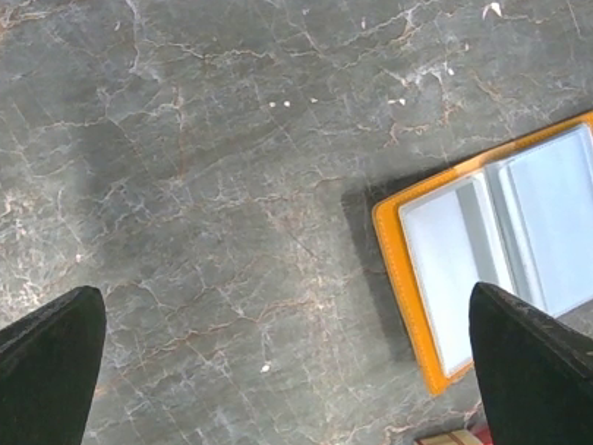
Depth-wise, which is further back, the point at <587, 397> or the point at <548, 161>?
(A) the point at <548, 161> (B) the point at <587, 397>
Answer: A
Depth-wise, which is further back, the point at <107, 0> or the point at <568, 78>?
(A) the point at <107, 0> (B) the point at <568, 78>
Answer: B
Depth-wise, which is further back, the point at <508, 189> or the point at <10, 9>?
(A) the point at <508, 189> (B) the point at <10, 9>
Answer: A
I'd like the distance from the camera to the point at <255, 157>.
(A) 6.0 inches (B) 12.1 inches
Answer: B
How far would I have to move to get from the point at <587, 397> to the point at <10, 9> in a straight line?
(A) 5.7 inches (B) 20.0 inches (C) 10.6 inches (D) 3.0 inches
Answer: C
